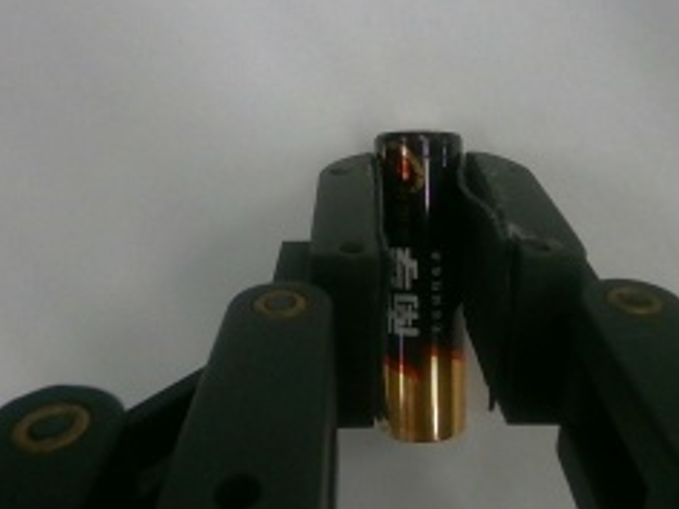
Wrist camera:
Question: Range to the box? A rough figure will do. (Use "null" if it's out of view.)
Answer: null

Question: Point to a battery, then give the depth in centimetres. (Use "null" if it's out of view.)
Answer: column 421, row 289, 9 centimetres

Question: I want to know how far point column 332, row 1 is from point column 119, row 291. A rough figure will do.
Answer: 6 centimetres

